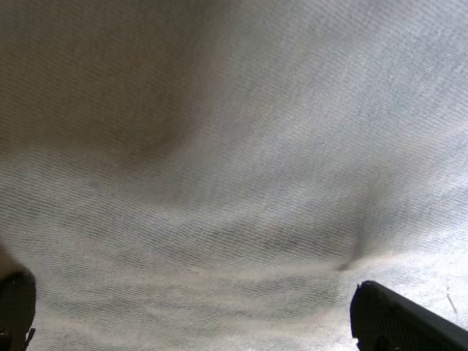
To bring the jaws onto the cloth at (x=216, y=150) vertically in the wrist view, the gripper should travel 4 cm up.
Measured from the camera, the cloth is 8 cm away.
